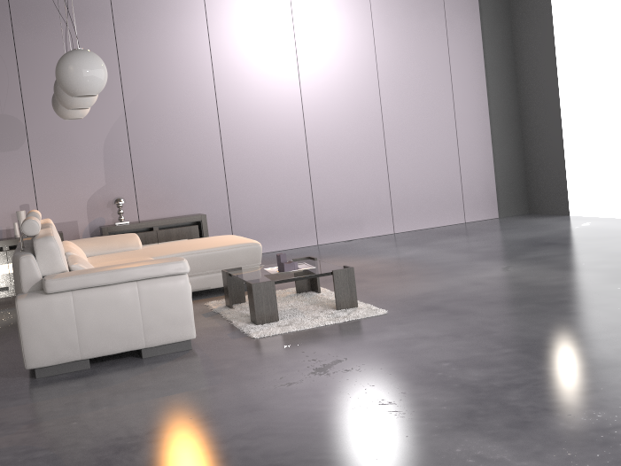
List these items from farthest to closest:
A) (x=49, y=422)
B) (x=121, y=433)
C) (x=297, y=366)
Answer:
(x=297, y=366) > (x=49, y=422) > (x=121, y=433)

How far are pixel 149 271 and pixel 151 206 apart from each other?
4272mm

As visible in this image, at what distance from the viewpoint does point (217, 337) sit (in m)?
4.88

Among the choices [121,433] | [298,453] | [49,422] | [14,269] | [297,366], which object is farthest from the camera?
[14,269]

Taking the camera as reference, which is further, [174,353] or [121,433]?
[174,353]

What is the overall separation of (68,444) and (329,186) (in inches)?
250

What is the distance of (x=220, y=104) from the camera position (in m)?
8.83

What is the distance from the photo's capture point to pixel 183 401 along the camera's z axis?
3.60 meters

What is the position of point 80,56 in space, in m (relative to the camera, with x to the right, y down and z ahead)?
(-1.39, -1.07, 4.80)

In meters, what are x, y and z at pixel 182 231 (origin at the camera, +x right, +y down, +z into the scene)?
(-1.35, -0.02, 8.35)

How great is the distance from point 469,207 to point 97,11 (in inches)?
195

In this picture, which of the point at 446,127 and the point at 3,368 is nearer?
the point at 3,368

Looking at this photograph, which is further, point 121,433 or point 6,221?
point 6,221

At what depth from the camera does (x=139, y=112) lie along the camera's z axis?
8.56 metres

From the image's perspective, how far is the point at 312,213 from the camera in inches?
364

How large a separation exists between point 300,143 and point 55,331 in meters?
5.22

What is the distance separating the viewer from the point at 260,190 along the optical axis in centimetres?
904

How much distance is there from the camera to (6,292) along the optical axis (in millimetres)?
7861

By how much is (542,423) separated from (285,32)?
23.0 ft

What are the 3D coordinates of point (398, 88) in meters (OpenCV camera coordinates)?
(1.07, -1.77, 9.51)

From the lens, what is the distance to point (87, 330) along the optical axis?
4403 millimetres

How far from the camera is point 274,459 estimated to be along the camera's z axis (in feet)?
9.10

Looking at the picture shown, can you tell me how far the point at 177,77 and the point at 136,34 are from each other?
0.61 meters
